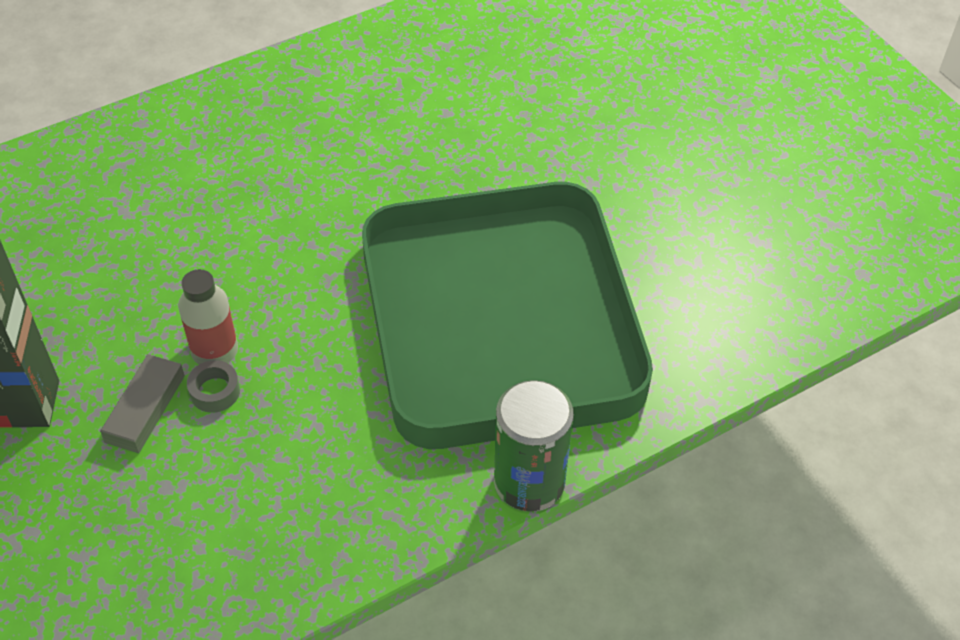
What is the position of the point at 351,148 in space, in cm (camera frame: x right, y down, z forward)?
(-14.5, -19.3, 149.7)

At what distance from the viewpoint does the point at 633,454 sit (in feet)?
4.113

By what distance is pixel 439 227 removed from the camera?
1421 mm

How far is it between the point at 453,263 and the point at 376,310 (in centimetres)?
12.1

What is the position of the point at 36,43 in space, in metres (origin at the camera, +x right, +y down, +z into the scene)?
(-0.854, -0.532, 2.561)

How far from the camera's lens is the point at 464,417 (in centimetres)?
127.4

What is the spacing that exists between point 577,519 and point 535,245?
2.141 feet

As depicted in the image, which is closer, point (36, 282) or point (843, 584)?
point (36, 282)

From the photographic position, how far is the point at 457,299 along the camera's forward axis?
136.2cm

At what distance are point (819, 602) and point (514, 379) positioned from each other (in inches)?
31.07

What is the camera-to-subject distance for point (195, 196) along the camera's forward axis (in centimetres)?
145.0

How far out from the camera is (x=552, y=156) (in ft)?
4.894

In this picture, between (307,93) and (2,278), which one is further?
(307,93)

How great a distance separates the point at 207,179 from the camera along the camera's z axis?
146.5 cm

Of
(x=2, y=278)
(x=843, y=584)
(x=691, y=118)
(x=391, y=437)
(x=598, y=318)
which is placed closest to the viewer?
(x=2, y=278)

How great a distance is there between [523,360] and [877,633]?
823mm

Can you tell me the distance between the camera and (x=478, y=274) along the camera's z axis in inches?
54.41
